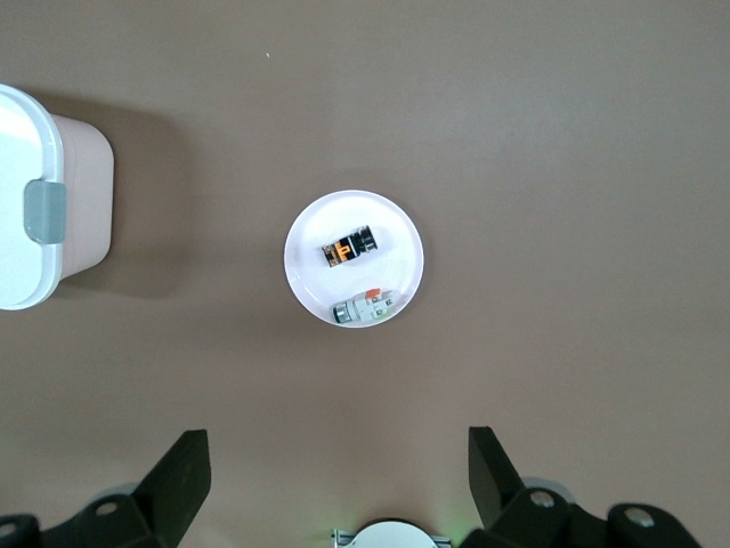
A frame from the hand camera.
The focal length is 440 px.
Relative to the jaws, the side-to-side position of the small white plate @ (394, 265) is 2.0 in right.
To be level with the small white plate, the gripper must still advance 17.0 in.
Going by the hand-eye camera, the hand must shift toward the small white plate up.
